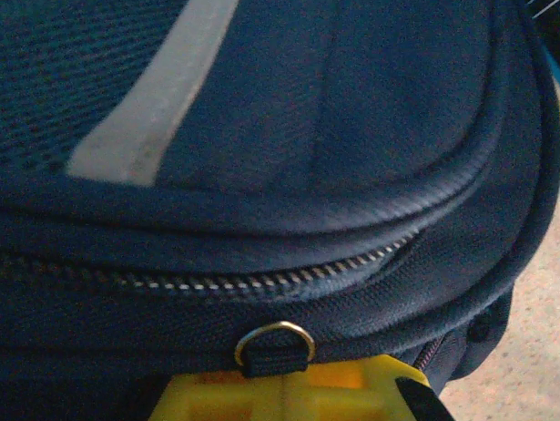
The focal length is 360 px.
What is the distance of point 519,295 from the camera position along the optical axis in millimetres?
285

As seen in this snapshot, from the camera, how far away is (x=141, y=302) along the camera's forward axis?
2.32 inches

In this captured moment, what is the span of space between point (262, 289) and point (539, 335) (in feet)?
1.03

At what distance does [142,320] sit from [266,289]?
2.2 cm

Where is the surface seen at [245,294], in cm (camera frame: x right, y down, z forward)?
(-0.6, 1.4, 6.0)

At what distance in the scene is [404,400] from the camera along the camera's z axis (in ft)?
0.18

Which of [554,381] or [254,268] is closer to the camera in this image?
[254,268]

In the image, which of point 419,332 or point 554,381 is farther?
point 554,381

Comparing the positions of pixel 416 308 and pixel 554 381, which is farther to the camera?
pixel 554 381

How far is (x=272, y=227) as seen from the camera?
6.3 cm

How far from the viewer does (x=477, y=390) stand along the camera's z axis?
9.37 inches

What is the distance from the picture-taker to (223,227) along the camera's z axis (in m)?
0.06

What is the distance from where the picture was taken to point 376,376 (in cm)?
6.3

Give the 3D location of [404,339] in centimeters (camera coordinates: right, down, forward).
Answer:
(2.6, 2.6, 7.3)

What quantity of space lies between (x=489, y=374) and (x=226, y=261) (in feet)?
0.86

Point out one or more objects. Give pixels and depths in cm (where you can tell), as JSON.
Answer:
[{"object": "metal ring", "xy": [275, 339]}, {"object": "zipper", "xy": [259, 284], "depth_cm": 6.1}]

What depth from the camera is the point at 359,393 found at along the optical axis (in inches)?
2.29

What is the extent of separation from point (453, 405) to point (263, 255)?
0.761 ft
